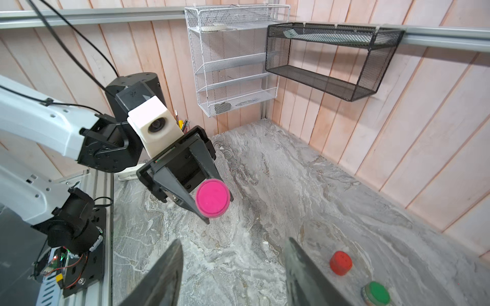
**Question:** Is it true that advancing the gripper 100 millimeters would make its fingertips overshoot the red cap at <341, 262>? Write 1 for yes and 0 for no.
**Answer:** 0

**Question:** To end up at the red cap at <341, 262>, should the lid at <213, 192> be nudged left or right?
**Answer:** right

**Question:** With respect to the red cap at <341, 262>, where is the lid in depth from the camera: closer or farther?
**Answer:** closer

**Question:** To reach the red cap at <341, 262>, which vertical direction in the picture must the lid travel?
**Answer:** down

